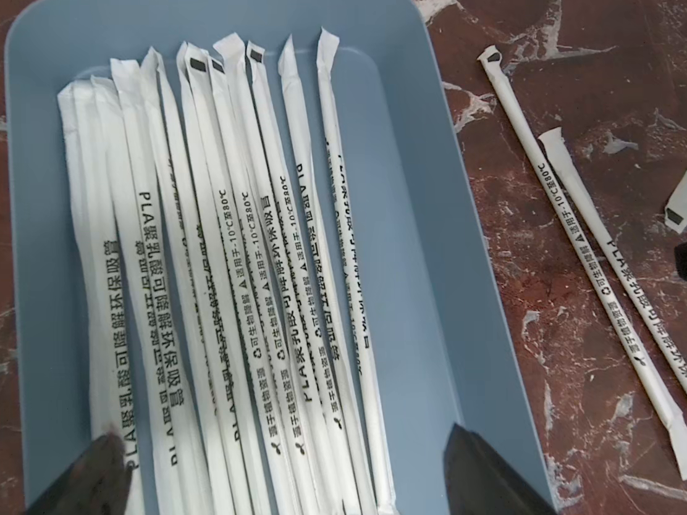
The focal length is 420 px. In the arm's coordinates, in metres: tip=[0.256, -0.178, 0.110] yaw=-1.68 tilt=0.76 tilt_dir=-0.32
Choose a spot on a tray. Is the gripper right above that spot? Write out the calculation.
Tray: pixel (227, 263)
Going straight down, the gripper lands at: (247, 397)
Offset right in the picture ≈ -0.011 m
Offset up in the picture ≈ 0.054 m
Picture right, in the arm's axes = (cos(yaw), sin(yaw)) = (cos(-1.68), sin(-1.68)) = (-0.109, -0.994)
Picture up, in the arm's axes = (-sin(yaw), cos(yaw)) = (0.994, -0.109)
Move = offset right × picture right + offset up × picture up = -0.011 × (-0.109, -0.994) + 0.054 × (0.994, -0.109) = (0.055, 0.005) m
Goal = tip + move = (0.256, -0.178) + (0.055, 0.005) = (0.311, -0.173) m
Length of the move = √(0.055² + 0.005²) = 0.055 m
Lined up (within 0.02 m)? 0.055 ≥ 0.02, so no
